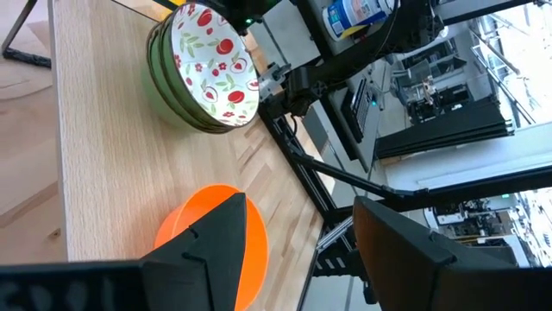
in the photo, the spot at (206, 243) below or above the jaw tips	below
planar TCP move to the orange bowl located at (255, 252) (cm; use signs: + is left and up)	3.6, -14.6
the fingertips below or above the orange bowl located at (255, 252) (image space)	above
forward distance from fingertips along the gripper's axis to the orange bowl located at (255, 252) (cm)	15.6
